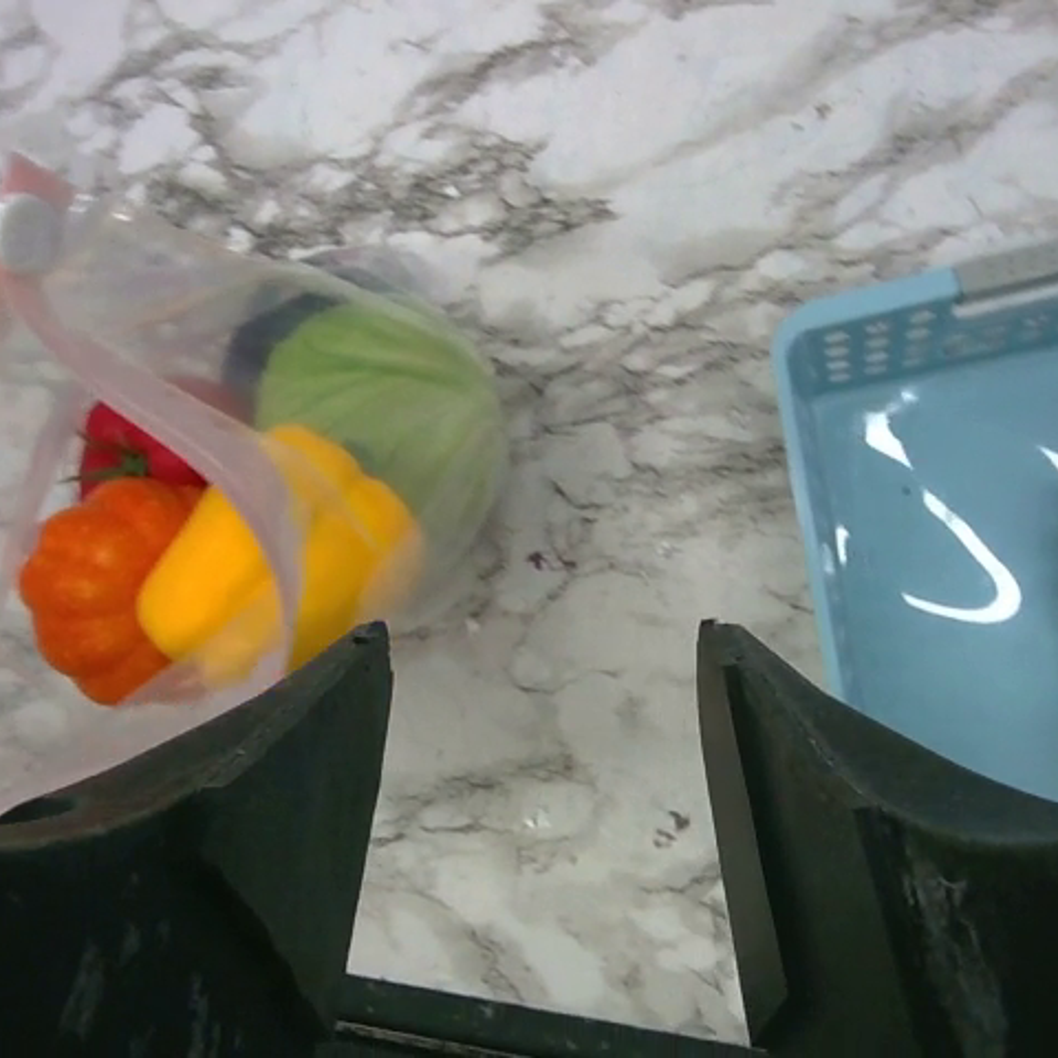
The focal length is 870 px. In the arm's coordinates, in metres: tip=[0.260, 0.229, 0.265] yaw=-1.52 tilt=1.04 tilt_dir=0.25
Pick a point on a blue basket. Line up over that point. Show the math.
Blue basket: at (964, 402)
Going straight down, the gripper lands at: (751, 648)
Gap right in the image: about 0.094 m
Gap up in the image: about 0.101 m
Image right, in the arm's axes = (cos(yaw), sin(yaw)) = (cos(-1.52), sin(-1.52)) = (0.051, -0.999)
Image up, in the arm's axes = (-sin(yaw), cos(yaw)) = (0.999, 0.051)
Move = gap right * image right + gap up * image up = 0.094 * (0.051, -0.999) + 0.101 * (0.999, 0.051) = (0.106, -0.089) m
New position = tip + move = (0.260, 0.229) + (0.106, -0.089) = (0.366, 0.140) m
Distance to move = sqrt(0.106^2 + (-0.089)^2) = 0.138 m
Lined up before the move (within 0.02 m)? 0.138 >= 0.02, so no
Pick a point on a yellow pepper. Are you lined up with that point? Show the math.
Yellow pepper: at (210, 607)
Going straight down, the gripper lands at: (751, 648)
Gap right in the image: about -0.127 m
Gap up in the image: about 0.014 m
Image right, in the arm's axes = (cos(yaw), sin(yaw)) = (cos(-1.52), sin(-1.52)) = (0.051, -0.999)
Image up, in the arm's axes = (-sin(yaw), cos(yaw)) = (0.999, 0.051)
Move = gap right * image right + gap up * image up = -0.127 * (0.051, -0.999) + 0.014 * (0.999, 0.051) = (0.008, 0.128) m
New position = tip + move = (0.260, 0.229) + (0.008, 0.128) = (0.268, 0.357) m
Distance to move = sqrt(0.008^2 + 0.128^2) = 0.128 m
Lined up (within 0.02 m)? 0.128 >= 0.02, so no
